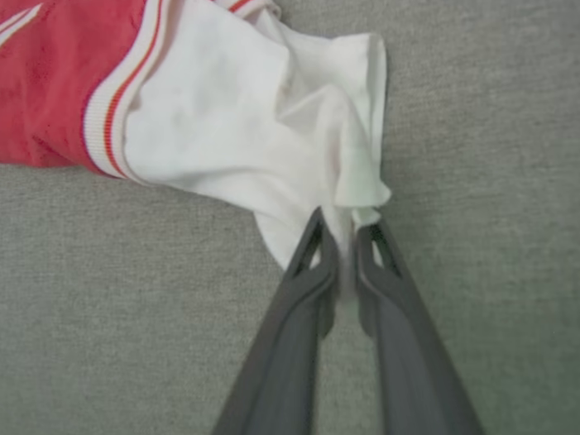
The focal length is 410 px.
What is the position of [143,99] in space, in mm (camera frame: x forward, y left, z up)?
(154, 54, 44)

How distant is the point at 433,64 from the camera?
0.128 metres

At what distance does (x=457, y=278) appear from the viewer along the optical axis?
113 millimetres

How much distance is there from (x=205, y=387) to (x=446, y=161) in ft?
0.350

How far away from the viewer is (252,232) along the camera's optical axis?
0.145 meters

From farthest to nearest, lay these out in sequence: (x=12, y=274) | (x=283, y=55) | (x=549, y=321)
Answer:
1. (x=12, y=274)
2. (x=283, y=55)
3. (x=549, y=321)

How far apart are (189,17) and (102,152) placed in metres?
0.061

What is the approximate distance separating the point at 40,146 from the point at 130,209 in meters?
0.048

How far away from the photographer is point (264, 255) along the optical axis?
14.0cm

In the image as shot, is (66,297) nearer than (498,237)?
No

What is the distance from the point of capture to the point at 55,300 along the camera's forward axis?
0.169 metres

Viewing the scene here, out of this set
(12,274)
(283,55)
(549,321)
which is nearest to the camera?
(549,321)

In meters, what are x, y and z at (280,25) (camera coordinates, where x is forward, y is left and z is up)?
(0.153, 0.004, 0.075)

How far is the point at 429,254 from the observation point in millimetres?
117

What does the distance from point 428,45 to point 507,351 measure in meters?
0.100

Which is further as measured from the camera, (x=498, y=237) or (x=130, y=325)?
(x=130, y=325)

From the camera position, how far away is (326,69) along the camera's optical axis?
14.0cm

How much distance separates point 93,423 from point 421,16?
0.186m

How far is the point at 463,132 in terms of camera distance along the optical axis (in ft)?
0.392

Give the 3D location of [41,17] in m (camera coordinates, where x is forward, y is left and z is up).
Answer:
(0.177, 0.105, 0.085)

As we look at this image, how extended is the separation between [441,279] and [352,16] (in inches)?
3.98

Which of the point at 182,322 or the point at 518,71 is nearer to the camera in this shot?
the point at 518,71

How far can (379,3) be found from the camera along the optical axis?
142mm
